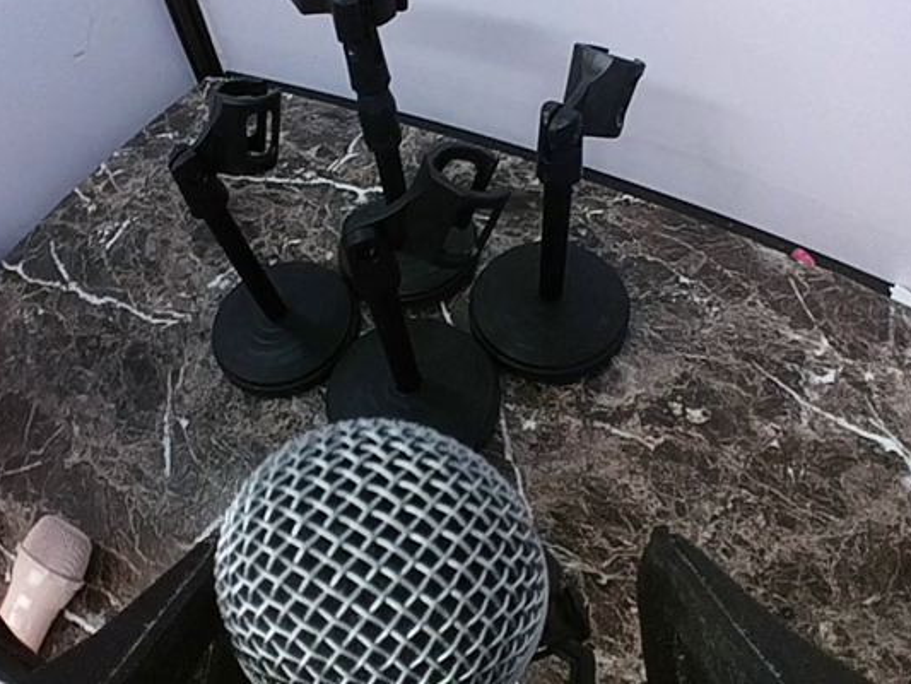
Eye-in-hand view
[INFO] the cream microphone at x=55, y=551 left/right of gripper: Left.
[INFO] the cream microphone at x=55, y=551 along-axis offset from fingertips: 11.6 cm.
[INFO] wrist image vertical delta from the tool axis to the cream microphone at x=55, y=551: Down by 18.5 cm.
